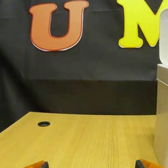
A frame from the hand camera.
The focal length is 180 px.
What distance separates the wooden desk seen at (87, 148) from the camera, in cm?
Approximately 49.4cm.
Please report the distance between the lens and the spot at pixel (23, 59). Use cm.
82.9cm from the camera.
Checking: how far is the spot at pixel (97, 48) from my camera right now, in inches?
It's roughly 30.1in from the lens.
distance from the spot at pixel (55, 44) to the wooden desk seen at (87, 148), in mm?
I get 540mm.
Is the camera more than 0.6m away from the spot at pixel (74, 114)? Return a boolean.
true
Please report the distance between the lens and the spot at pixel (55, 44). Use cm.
Roughly 80.0cm from the viewpoint.
